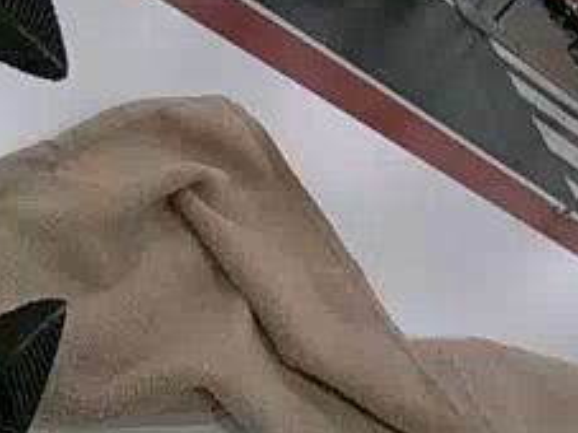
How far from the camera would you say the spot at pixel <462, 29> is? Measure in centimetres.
It's 583.5 cm away.
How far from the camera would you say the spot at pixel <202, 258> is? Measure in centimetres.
It's 35.4 cm away.
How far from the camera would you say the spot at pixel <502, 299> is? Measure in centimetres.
It's 56.1 cm away.
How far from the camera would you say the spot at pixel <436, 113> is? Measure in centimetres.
It's 347.8 cm away.
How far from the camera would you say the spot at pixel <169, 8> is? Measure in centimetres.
It's 56.4 cm away.
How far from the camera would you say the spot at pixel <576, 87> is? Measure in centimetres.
It's 697.3 cm away.
